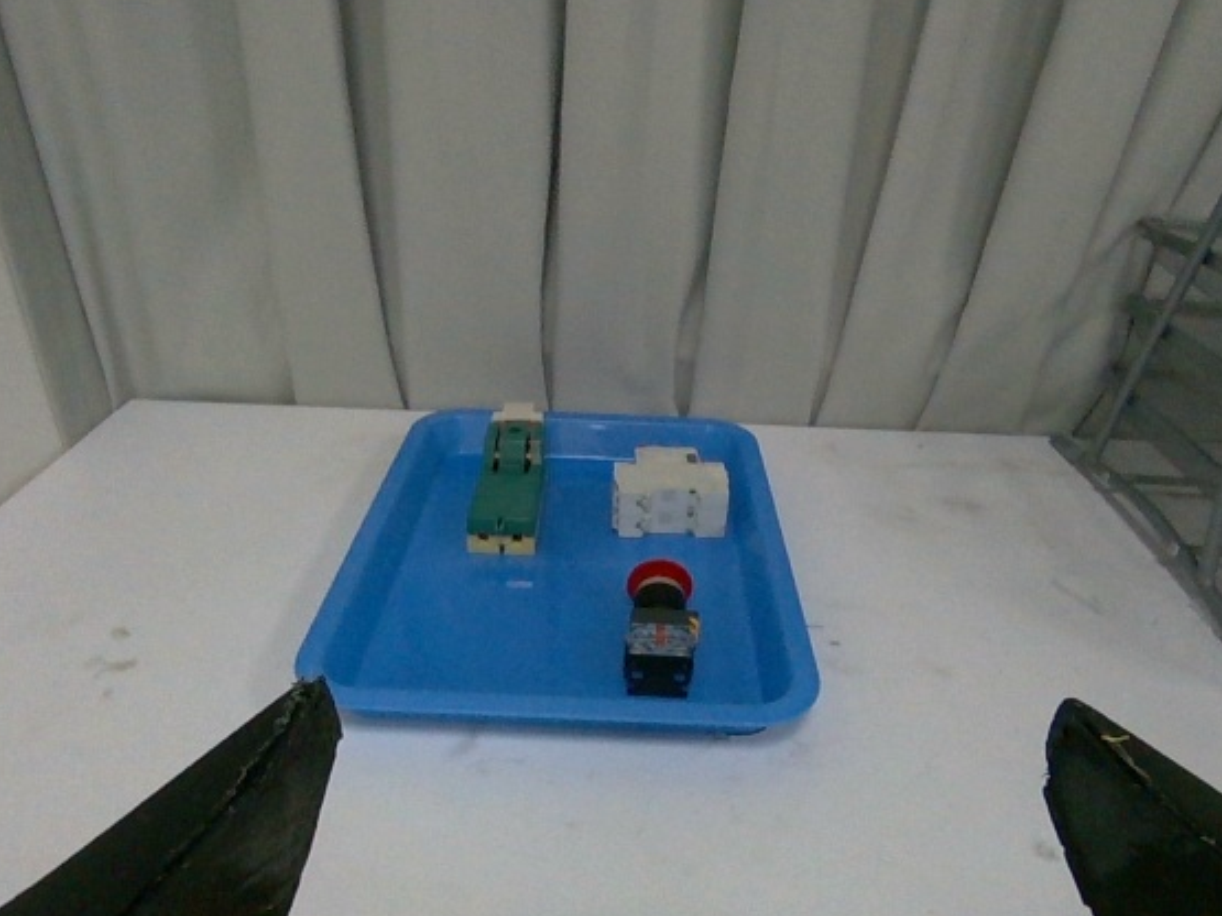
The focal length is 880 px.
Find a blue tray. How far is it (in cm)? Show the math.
Location: (426, 624)
Endpoints: (348, 557), (794, 582)
Size in the image = √((794 - 348)² + (582 - 557)²) = 447 px
Real size ≈ 26.2 cm
Distance = focal length · real size / size in the image = 880 · 26.2 / 447 = 51.6 cm
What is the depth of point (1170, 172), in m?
0.610
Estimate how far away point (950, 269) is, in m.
0.660
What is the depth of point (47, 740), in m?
0.431
